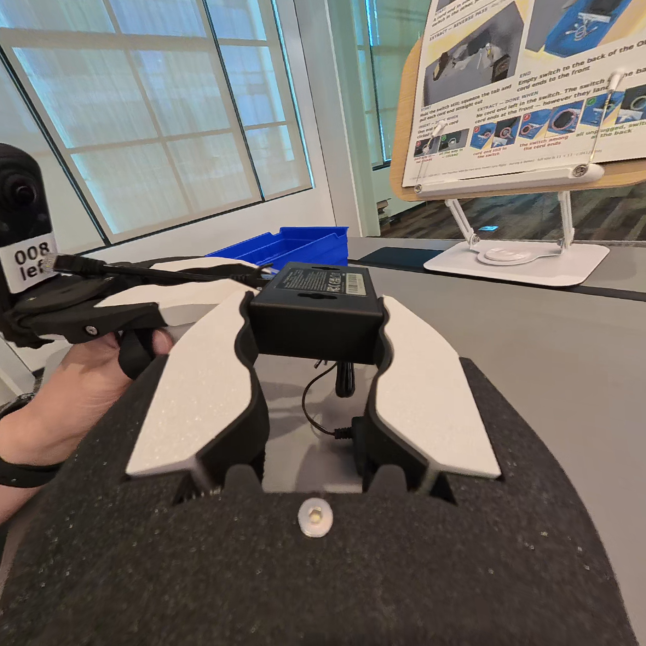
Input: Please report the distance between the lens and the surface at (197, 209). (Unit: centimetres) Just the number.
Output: 271.6
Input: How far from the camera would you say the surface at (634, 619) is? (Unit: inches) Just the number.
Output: 5.2
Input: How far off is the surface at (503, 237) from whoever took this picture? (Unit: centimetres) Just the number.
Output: 273.2
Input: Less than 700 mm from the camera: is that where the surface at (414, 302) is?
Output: yes
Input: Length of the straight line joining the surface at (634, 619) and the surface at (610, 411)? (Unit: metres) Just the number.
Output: 0.131
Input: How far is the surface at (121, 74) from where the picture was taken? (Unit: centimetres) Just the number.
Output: 215.5
